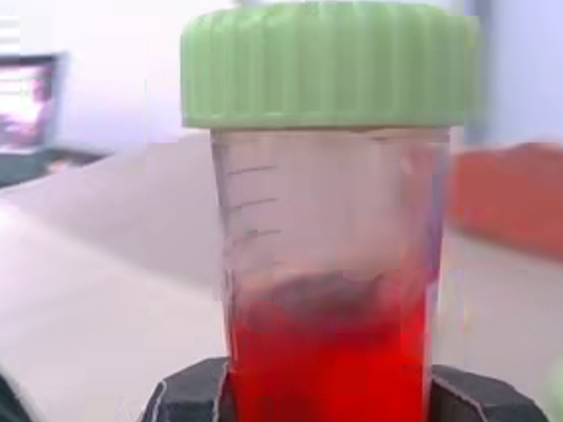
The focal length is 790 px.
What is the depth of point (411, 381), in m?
0.086
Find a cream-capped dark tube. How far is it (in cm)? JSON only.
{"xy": [328, 104], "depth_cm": 7.3}
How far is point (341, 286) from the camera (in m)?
0.080
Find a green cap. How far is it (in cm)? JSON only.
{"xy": [310, 64], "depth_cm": 7.2}
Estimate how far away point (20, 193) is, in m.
0.732
